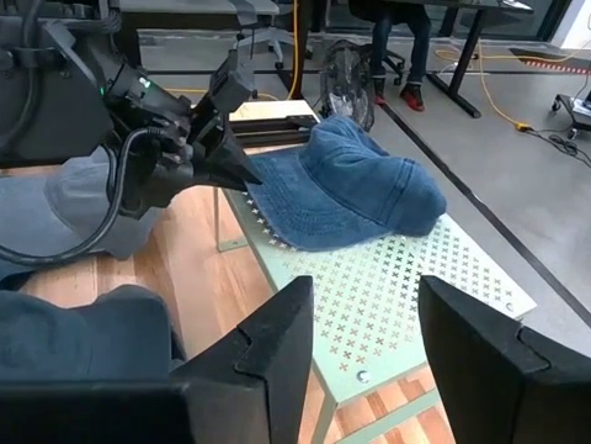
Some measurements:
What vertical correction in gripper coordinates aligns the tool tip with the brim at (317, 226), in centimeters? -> down 8.9 cm
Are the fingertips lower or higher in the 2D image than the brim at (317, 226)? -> lower
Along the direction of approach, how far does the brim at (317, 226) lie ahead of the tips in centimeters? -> 28.1 cm
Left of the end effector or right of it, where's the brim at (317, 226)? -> left
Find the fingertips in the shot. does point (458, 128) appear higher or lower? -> higher
